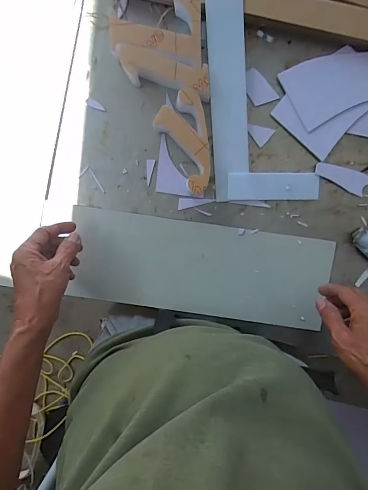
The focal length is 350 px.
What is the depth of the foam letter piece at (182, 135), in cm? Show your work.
Endpoints: (166, 101), (207, 185)
Physical span ≈ 13.2 cm
Apparent span = √((207 - 166)² + (185 - 101)²) = 93 px
Distance from the camera = focal length × physical span / apparent span = 350 × 13.2 / 93 = 49.7 cm
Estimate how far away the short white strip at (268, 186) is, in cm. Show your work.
Endpoints: (227, 186), (319, 186)
Physical span ≈ 13.3 cm
Apparent span = 319 - 227 = 92 px
Distance from the camera = focal length × physical span / apparent span = 350 × 13.3 / 92 = 50.6 cm
